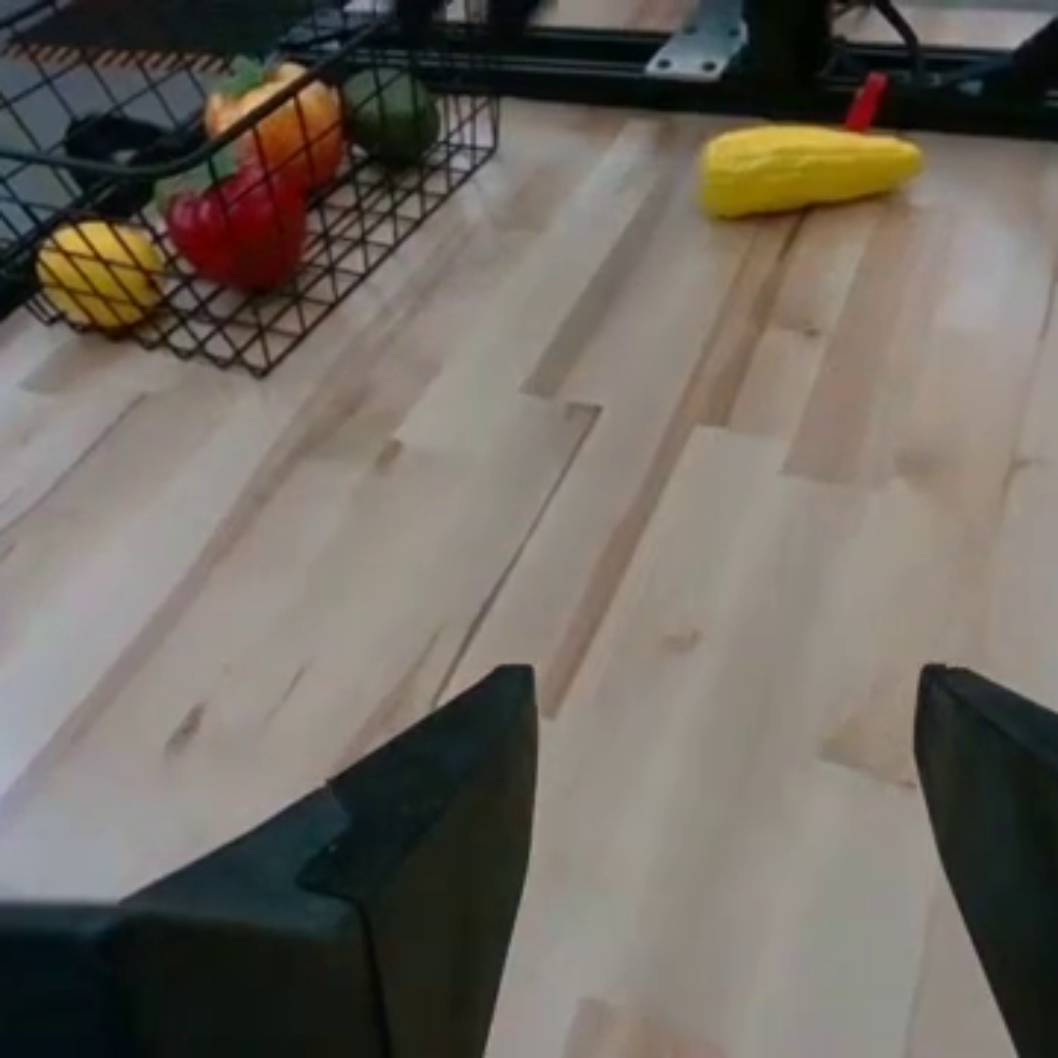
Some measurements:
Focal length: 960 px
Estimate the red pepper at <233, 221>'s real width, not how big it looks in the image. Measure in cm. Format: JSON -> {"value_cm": 6.7}
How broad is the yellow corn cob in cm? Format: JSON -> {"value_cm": 3.9}
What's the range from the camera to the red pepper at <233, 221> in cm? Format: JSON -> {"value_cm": 48.1}
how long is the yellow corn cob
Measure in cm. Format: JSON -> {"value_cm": 11.8}
